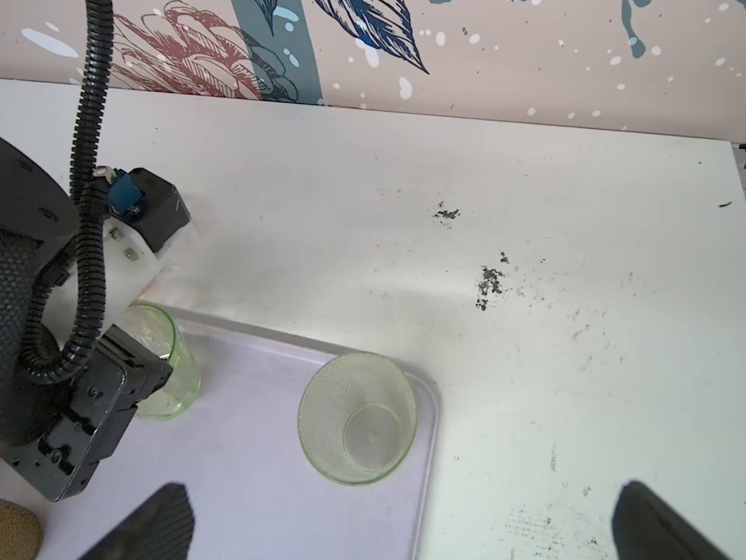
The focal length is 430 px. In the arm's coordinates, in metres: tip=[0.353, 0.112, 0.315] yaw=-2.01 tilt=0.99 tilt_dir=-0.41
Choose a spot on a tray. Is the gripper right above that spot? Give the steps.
Tray: at (300, 555)
Where the gripper would land: (417, 517)
Gap right in the picture ~ -0.094 m
Gap up in the picture ~ -0.024 m
Picture right, in the arm's axes = (cos(yaw), sin(yaw)) = (cos(-2.01), sin(-2.01)) = (-0.425, -0.905)
Picture up, in the arm's axes = (-sin(yaw), cos(yaw)) = (0.905, -0.425)
Move = gap right * picture right + gap up * picture up = -0.094 * (-0.425, -0.905) + (-0.024) * (0.905, -0.425) = (0.018, 0.095) m
Target = tip + move = (0.353, 0.112) + (0.018, 0.095) = (0.371, 0.207) m
Distance to move = sqrt(0.018**2 + 0.095**2) = 0.097 m
Lined up (within 0.02 m)? 0.097 >= 0.02, so no
